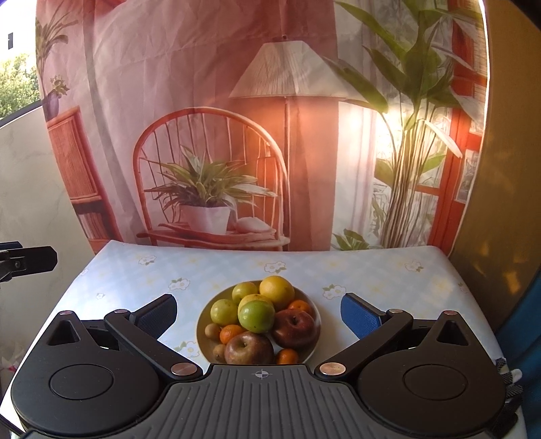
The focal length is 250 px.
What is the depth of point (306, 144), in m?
0.507
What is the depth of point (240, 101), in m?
0.466
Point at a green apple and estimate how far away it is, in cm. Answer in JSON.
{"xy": [256, 316], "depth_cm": 33.8}
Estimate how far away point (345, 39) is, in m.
0.357
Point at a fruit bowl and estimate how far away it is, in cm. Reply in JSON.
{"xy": [205, 343], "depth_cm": 35.7}
